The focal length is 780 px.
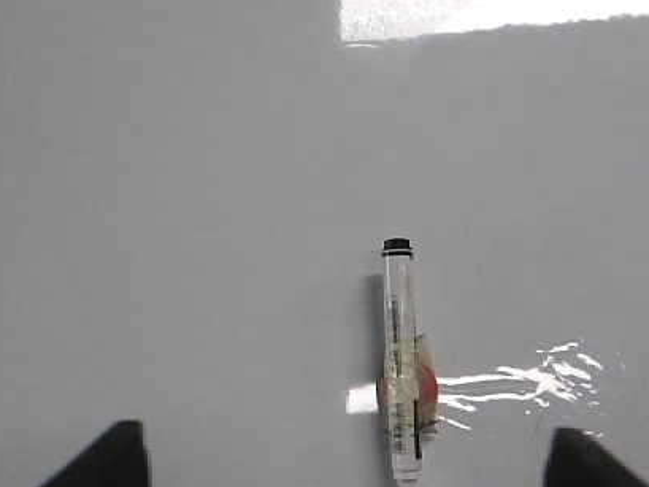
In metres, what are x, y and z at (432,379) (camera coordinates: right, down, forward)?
(0.054, 0.068, 0.386)

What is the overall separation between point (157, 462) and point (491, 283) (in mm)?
192

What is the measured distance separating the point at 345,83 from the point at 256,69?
5.0 centimetres

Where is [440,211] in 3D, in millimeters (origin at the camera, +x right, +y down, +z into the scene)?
(63, -17, 420)

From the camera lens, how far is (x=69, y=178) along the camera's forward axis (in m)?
0.416

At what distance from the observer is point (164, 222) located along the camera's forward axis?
16.23 inches

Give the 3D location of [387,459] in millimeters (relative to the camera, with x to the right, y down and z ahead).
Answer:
(32, 108, 389)

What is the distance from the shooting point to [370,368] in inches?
15.70

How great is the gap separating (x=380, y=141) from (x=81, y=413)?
208 mm

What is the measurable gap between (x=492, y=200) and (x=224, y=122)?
0.151 m

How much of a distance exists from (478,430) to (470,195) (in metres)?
0.124

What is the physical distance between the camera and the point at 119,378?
0.393 m

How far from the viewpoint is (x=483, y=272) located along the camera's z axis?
413 millimetres

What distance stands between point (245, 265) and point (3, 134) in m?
0.145

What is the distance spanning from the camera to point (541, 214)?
42.2 centimetres

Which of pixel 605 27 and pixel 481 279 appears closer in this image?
pixel 481 279

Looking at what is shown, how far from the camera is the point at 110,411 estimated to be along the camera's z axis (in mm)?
389

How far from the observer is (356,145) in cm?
42.7

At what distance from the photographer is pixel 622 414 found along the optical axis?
1.306ft
